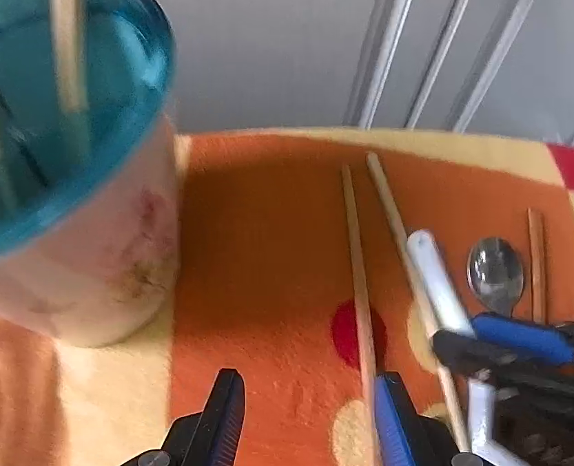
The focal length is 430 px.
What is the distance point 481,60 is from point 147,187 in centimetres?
54.0

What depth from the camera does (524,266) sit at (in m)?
0.225

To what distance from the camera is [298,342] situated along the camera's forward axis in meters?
0.194

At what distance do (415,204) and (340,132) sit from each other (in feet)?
0.220

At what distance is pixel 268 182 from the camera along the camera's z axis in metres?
0.241

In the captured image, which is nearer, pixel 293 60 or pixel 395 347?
pixel 395 347

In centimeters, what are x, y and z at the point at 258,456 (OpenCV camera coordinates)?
(-1.3, 9.6, 16.6)

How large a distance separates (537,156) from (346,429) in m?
0.241

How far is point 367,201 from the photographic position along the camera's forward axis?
23.9 cm

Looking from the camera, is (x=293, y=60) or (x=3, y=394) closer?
(x=3, y=394)

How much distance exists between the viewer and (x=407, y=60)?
1.657ft

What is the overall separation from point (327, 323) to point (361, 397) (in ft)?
0.128

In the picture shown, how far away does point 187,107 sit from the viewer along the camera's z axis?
0.527 m

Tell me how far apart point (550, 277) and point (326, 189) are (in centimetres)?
14.8

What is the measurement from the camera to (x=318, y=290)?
209 millimetres

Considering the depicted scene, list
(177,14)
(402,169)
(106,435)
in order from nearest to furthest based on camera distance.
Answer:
(106,435) → (402,169) → (177,14)

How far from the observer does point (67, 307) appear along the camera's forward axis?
0.422 ft

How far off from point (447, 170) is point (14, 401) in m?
0.282

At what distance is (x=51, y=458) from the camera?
155 mm

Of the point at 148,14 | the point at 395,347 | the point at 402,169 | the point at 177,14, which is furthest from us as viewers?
the point at 177,14

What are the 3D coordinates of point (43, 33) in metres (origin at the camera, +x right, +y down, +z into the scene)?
(-0.099, -0.085, 0.140)

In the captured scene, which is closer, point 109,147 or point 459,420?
point 109,147

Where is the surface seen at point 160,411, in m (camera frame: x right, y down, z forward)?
(-0.058, 0.078, 0.173)
